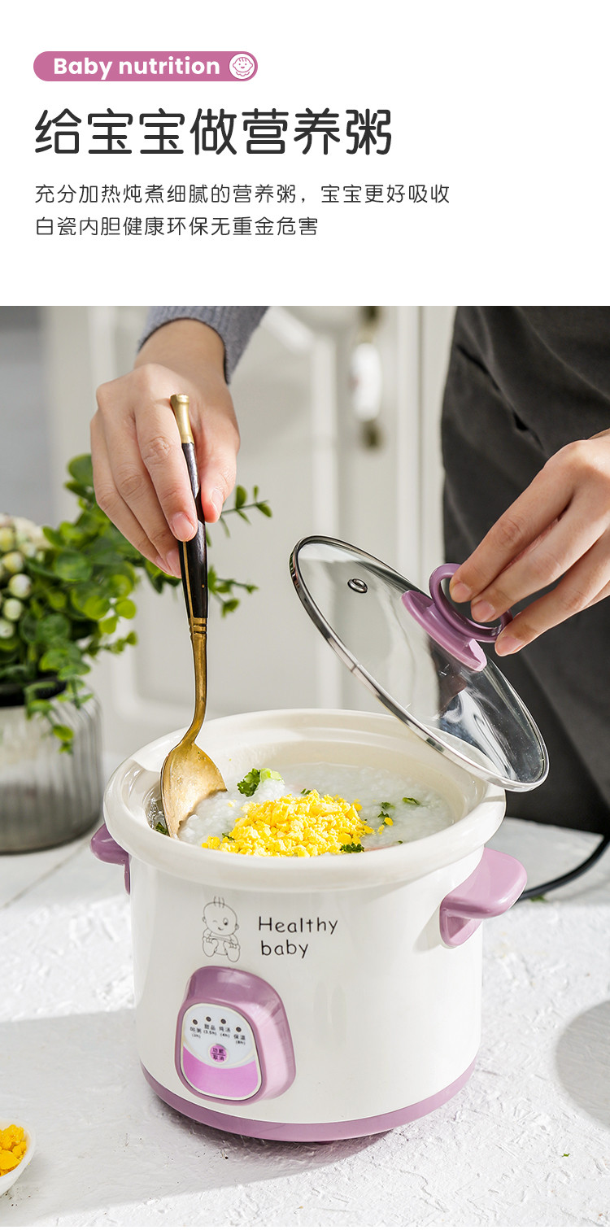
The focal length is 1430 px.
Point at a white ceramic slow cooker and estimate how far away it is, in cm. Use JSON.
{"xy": [328, 927], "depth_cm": 58.4}
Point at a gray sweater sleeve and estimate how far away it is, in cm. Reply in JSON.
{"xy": [216, 320], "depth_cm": 83.7}
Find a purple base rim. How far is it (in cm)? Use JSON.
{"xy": [307, 1128], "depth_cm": 60.8}
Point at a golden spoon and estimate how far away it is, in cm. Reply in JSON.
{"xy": [194, 582], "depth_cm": 68.5}
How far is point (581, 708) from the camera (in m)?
0.94
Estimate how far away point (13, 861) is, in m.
0.88
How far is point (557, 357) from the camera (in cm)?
85.5
